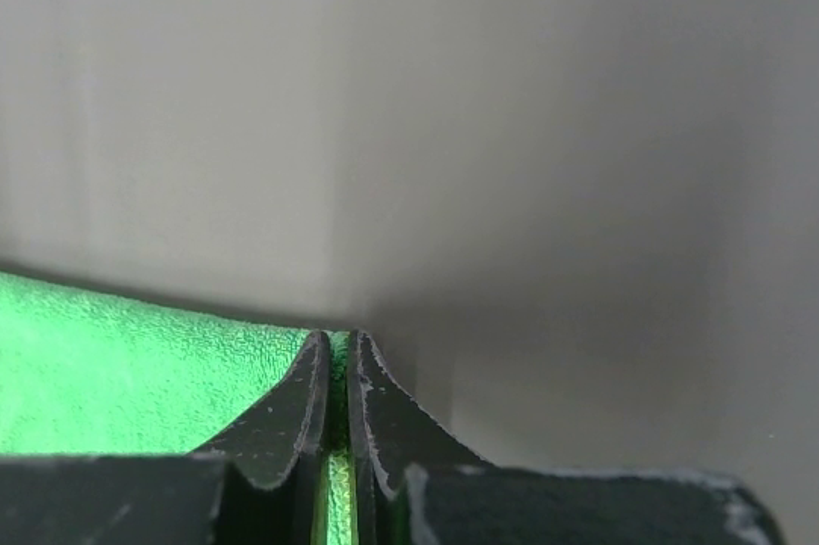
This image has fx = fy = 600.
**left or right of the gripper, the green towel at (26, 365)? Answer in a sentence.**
Horizontally, the green towel at (26, 365) is offset from the gripper to the left.

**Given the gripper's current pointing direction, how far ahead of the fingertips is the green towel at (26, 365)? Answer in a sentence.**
The along-axis distance from the fingertips to the green towel at (26, 365) works out to 4.4 cm.

